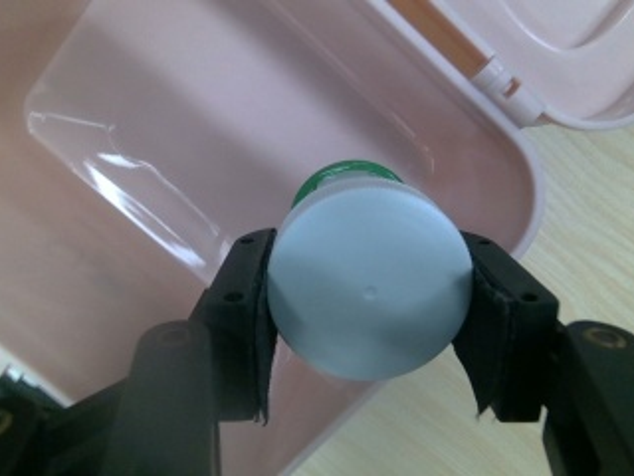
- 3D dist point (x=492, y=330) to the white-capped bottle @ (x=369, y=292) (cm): 2.3
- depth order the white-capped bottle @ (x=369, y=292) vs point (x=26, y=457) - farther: white-capped bottle @ (x=369, y=292)
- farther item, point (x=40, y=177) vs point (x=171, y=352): point (x=40, y=177)
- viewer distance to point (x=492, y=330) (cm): 7.7
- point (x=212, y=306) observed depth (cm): 7.4
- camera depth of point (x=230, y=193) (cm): 25.1
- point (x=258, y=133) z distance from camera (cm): 24.3
